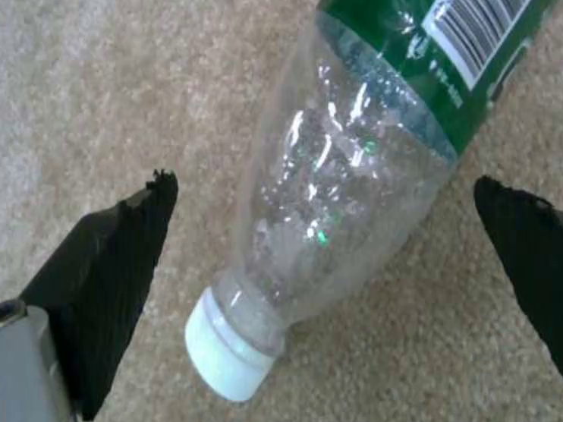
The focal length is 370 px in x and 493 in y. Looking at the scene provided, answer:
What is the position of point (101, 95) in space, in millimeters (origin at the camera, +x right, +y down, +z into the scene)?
(-93, -45, 193)

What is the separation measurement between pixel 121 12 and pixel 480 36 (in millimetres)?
178

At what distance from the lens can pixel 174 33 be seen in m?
0.185

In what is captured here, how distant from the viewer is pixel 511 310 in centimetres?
13.3

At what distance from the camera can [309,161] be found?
0.110 metres

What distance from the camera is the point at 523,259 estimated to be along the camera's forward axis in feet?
0.318

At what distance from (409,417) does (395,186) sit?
0.237 feet

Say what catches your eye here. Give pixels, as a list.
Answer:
- clear bottle (343, 165)

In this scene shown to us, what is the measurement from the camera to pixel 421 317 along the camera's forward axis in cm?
14.2

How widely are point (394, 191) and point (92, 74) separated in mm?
167

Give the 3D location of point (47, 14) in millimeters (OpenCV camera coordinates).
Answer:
(-133, -84, 211)

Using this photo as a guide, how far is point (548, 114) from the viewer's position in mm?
135

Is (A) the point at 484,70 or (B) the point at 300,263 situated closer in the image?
(A) the point at 484,70

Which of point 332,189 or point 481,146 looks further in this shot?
point 481,146

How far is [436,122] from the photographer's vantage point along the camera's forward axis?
0.098 meters

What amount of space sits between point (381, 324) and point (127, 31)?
0.543ft

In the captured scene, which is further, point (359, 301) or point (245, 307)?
point (359, 301)

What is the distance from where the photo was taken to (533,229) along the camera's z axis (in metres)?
0.092
